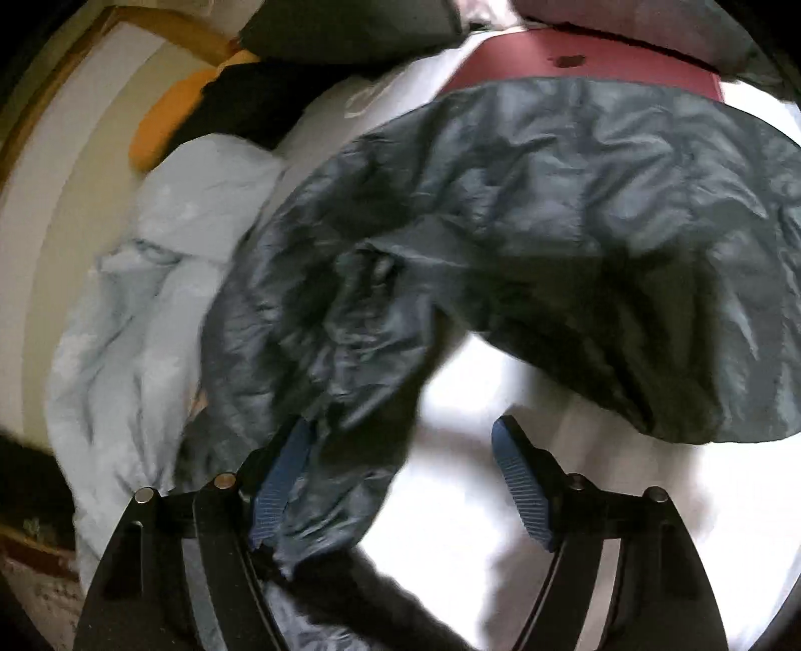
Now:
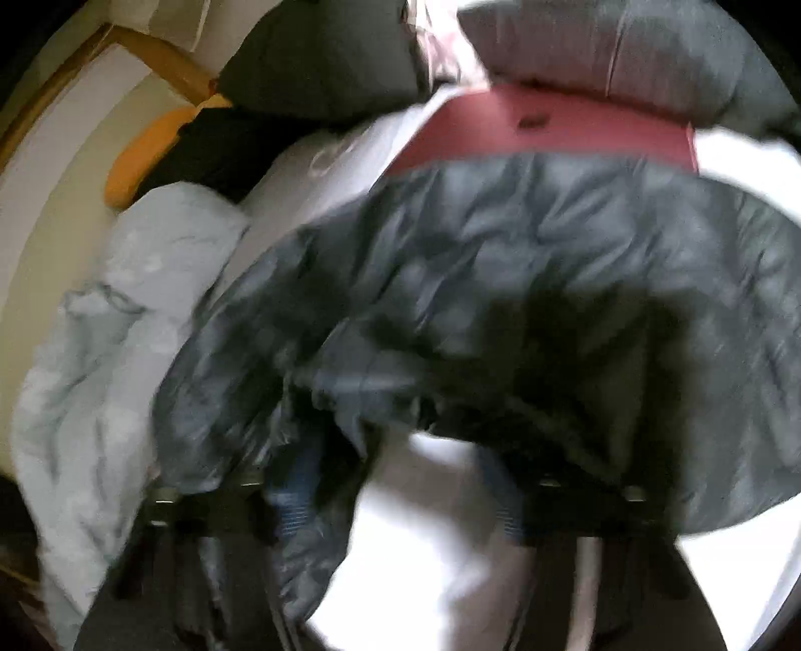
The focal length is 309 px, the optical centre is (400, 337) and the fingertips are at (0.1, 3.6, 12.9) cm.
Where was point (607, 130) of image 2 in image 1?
[640, 70]
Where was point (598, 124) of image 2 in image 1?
[632, 64]
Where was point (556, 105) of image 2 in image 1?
[590, 47]
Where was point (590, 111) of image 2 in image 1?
[622, 53]
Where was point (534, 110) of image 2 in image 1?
[571, 50]
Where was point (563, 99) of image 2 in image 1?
[597, 42]
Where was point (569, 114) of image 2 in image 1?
[603, 55]
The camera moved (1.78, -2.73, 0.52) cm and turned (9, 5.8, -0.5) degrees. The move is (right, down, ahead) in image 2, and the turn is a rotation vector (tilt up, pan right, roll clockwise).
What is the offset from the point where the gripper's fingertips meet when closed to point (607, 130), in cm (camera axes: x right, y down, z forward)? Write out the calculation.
Match in image 1: (640, 70)
Lens distortion: too large to triangulate
Depth ~ 13.5 cm
Right of the camera ~ 13.9 cm
Down from the camera ~ -13.8 cm
Offset = (right, down, depth) - fingertips = (13.9, -13.8, 13.5) - (0.1, 3.6, 12.9) = (13.8, -17.4, 0.6) cm
Would the fingertips close on that exact spot? no
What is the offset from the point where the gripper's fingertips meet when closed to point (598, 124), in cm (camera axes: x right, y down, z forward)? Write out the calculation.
Match in image 1: (632, 64)
Lens distortion: too large to triangulate
Depth ~ 14.0 cm
Right of the camera ~ 13.7 cm
Down from the camera ~ -14.6 cm
Offset = (right, down, depth) - fingertips = (13.7, -14.6, 14.0) - (0.1, 3.6, 12.9) = (13.6, -18.2, 1.1) cm
Would the fingertips close on that exact spot? no
